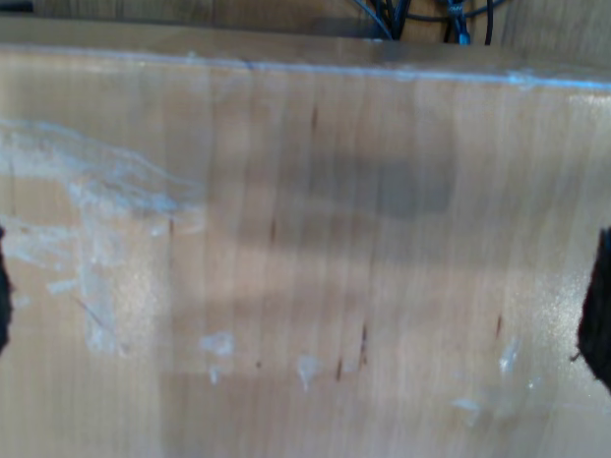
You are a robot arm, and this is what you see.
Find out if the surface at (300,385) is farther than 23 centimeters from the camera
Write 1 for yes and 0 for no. 0
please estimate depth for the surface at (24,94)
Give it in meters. 0.098 meters
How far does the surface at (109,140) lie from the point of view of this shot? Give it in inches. 3.9 inches
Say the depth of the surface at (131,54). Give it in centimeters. 9.6 centimeters
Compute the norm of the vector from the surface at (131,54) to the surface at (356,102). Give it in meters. 0.036 meters
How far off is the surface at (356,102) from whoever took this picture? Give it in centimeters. 9.5 centimeters
